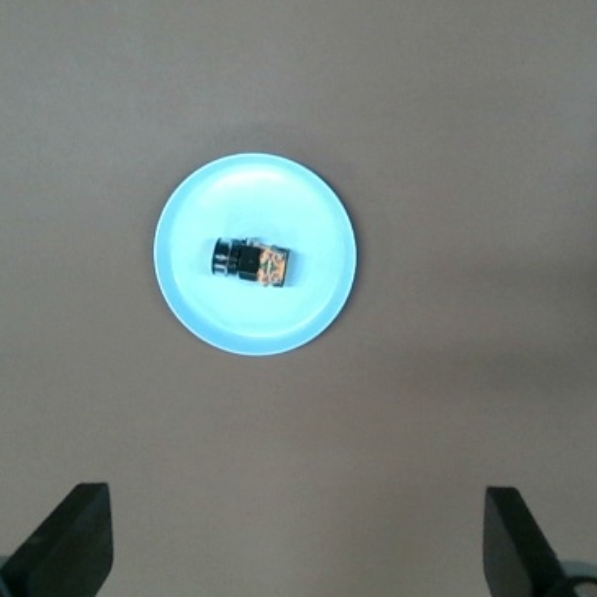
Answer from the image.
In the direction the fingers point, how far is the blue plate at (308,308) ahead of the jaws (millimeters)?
436 millimeters
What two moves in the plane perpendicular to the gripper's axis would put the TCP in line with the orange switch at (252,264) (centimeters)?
Left by 6.6 centimeters / up by 4.2 centimeters
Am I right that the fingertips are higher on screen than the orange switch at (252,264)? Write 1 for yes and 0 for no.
0
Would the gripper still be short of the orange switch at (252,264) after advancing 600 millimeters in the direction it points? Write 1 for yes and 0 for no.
0
